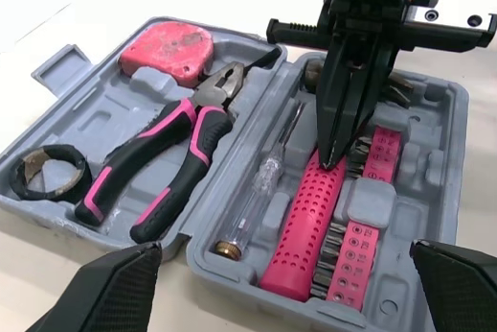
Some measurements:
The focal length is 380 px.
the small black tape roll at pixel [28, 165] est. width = 4.5 cm
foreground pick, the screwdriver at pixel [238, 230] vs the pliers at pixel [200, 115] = The screwdriver
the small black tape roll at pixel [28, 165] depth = 21.8 cm
